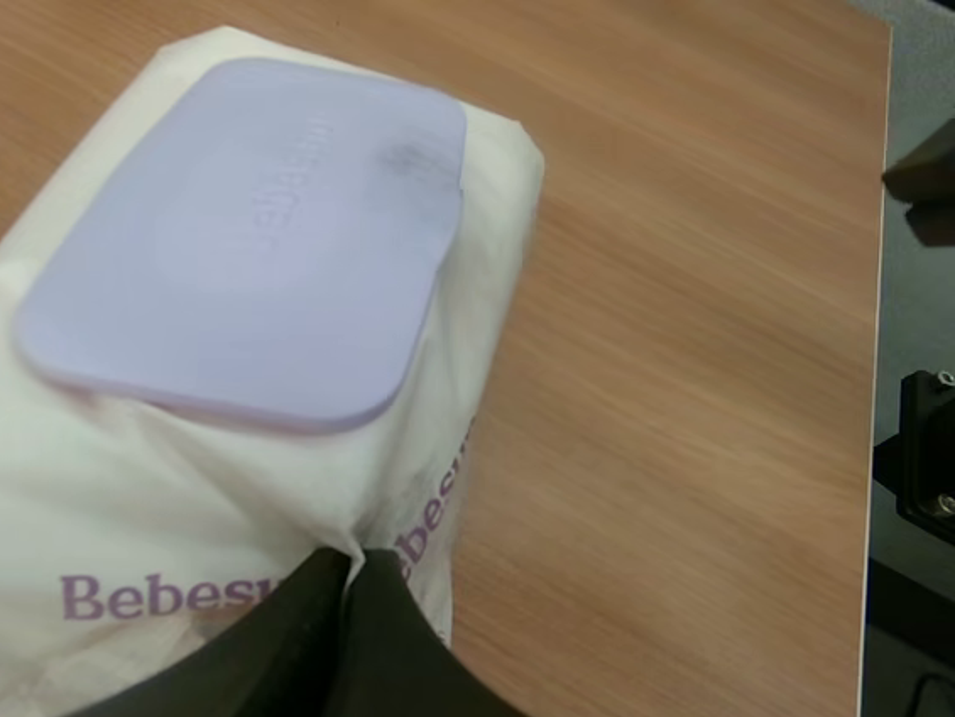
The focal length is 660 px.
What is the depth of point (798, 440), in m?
0.25
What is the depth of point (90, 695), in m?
0.11
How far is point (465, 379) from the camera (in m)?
0.15
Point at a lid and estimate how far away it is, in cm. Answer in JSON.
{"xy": [247, 271], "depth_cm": 12.6}
